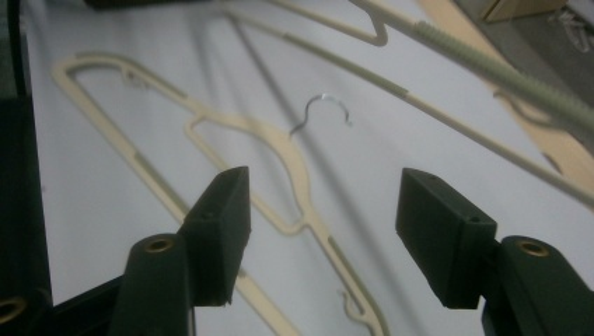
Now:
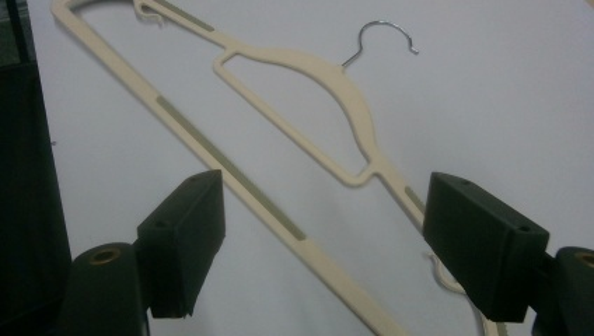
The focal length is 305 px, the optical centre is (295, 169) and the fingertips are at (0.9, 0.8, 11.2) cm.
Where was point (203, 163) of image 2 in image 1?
[169, 211]
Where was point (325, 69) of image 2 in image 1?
[275, 135]
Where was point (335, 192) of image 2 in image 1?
[273, 238]
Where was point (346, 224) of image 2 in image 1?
[279, 266]
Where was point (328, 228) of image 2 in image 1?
[264, 269]
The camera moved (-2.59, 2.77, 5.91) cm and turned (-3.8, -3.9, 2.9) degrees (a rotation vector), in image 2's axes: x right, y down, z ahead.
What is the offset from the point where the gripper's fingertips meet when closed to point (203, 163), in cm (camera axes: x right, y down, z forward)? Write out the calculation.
Match in image 1: (169, 211)
Lens distortion: small
Without the rotation = (169, 211) rotated by (3.8, 3.9, -2.9) degrees = (195, 195)
Shift in y = 195 - 163 = 32 px
Pixels from centre = 195 - 169 = 26 px
Depth = (focal length · move down - pixels from centre · move ahead) / shift = (305 · 2.77 - 26 · 5.91) / 32 = (844.85 - 153.66) / 32 = 691.19 / 32 = 21.6 cm
Right of the camera = (x - centre x) · depth / focal length = (203 - 295) · 21.6 / 305 = -6.5 cm
Down from the camera = (y - centre y) · depth / focal length = (163 - 169) · 21.6 / 305 = -0.4 cm
Offset = (right, down, depth) - fingertips = (-6.5, -0.4, 21.6) - (0.9, 0.8, 11.2) = (-7.4, -1.2, 10.4) cm
Between the fingers? no
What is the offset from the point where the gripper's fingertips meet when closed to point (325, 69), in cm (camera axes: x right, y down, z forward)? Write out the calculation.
Match in image 1: (275, 135)
Lens distortion: small
Without the rotation = (275, 135) rotated by (3.8, 3.9, -2.9) degrees = (293, 115)
Shift in y = 115 - 69 = 46 px
Pixels from centre = 115 - 169 = -54 px
Depth = (focal length · move down - pixels from centre · move ahead) / shift = (305 · 2.77 - (-54) · 5.91) / 46 = (844.85 - (-319.14)) / 46 = 1163.99 / 46 = 25.3 cm
Right of the camera = (x - centre x) · depth / focal length = (325 - 295) · 25.3 / 305 = 2.5 cm
Down from the camera = (y - centre y) · depth / focal length = (69 - 169) · 25.3 / 305 = -8.3 cm
Offset = (right, down, depth) - fingertips = (2.5, -8.3, 25.3) - (0.9, 0.8, 11.2) = (1.6, -9.1, 14.1) cm
Between the fingers? no
